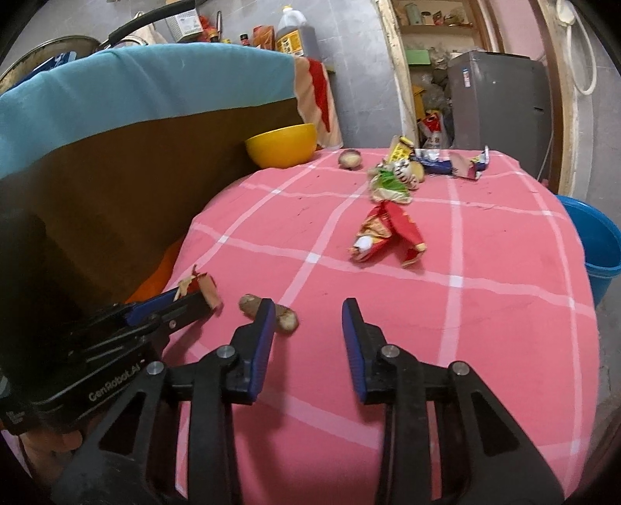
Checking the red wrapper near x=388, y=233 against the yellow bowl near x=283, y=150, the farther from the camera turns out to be the yellow bowl.
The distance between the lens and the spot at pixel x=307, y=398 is 0.096 m.
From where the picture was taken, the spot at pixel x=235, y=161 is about 0.389 m away.
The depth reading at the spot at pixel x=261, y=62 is 0.335 m.
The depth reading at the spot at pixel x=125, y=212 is 0.197 m.
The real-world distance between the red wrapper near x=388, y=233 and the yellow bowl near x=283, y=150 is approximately 0.279 m.
